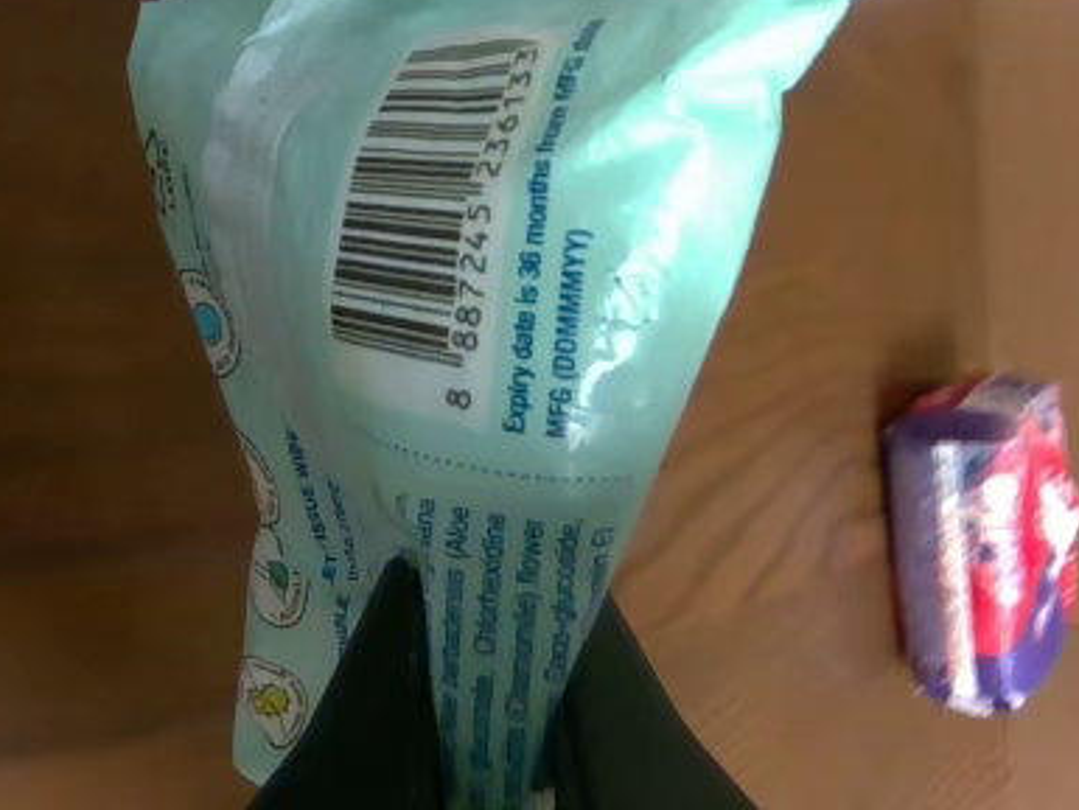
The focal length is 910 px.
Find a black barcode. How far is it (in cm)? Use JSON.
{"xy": [418, 180], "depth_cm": 7.5}
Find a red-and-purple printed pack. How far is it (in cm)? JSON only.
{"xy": [987, 500], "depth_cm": 38.4}
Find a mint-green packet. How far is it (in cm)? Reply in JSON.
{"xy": [458, 107], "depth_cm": 7.6}
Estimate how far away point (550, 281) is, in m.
0.071
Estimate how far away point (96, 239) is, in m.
0.152
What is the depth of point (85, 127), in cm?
15.3
